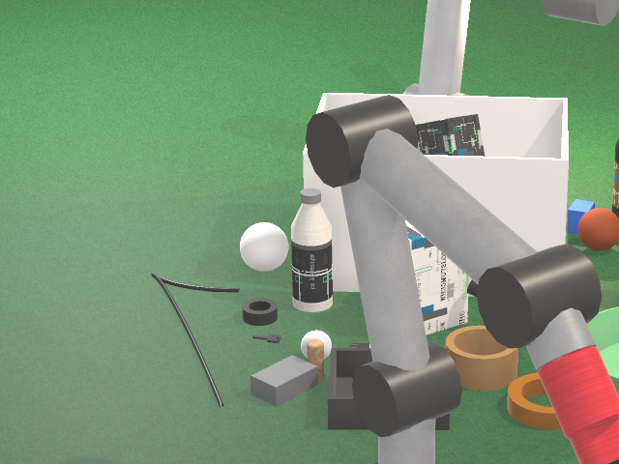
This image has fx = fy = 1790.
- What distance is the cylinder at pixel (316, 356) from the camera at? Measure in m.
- 2.40 m.
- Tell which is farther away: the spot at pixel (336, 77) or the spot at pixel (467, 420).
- The spot at pixel (336, 77).
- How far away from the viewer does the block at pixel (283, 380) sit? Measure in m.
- 2.36 m.
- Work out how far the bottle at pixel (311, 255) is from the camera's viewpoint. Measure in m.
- 2.57 m.
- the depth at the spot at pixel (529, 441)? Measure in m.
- 2.27 m.
